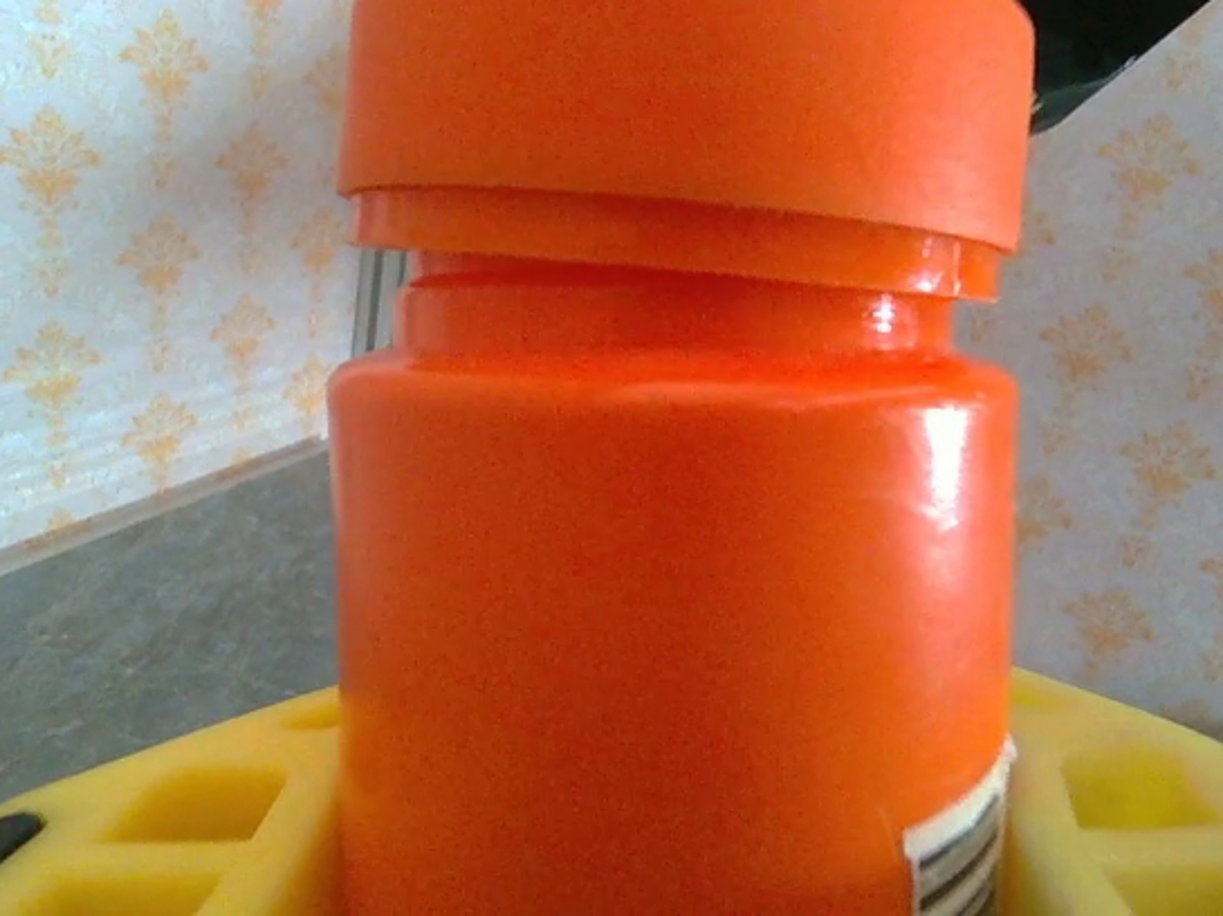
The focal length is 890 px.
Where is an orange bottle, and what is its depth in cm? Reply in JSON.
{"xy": [672, 456], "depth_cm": 4.7}
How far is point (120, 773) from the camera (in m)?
0.065
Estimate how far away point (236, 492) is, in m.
0.627
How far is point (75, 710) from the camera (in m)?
0.406
